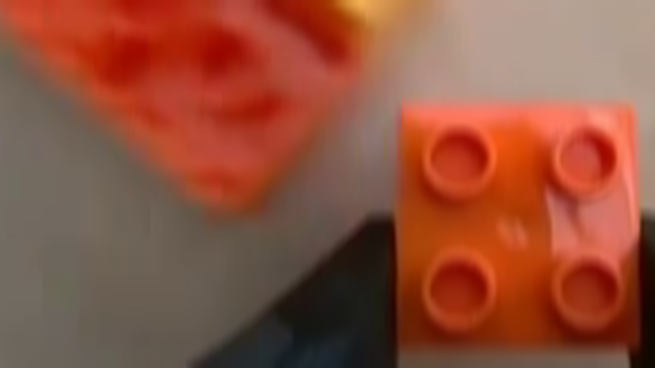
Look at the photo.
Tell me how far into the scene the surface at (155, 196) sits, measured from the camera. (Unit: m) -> 0.130 m
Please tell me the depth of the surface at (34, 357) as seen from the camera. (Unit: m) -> 0.130 m
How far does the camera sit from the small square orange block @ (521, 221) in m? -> 0.090 m
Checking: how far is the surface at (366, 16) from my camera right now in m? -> 0.099 m
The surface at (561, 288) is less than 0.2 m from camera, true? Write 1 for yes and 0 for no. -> 1
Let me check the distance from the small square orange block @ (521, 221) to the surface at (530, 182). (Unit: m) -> 0.005 m
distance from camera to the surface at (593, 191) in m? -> 0.086 m
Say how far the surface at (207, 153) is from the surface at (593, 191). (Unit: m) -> 0.054 m
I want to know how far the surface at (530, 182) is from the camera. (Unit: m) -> 0.090 m
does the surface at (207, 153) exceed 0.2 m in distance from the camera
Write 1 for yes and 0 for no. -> 0
